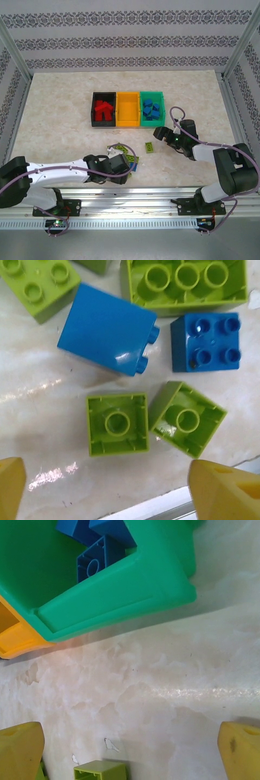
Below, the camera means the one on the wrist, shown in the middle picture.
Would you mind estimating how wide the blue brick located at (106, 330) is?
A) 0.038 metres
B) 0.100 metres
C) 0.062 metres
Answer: A)
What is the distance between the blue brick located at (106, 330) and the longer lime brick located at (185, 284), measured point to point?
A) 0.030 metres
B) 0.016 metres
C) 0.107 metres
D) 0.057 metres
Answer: D)
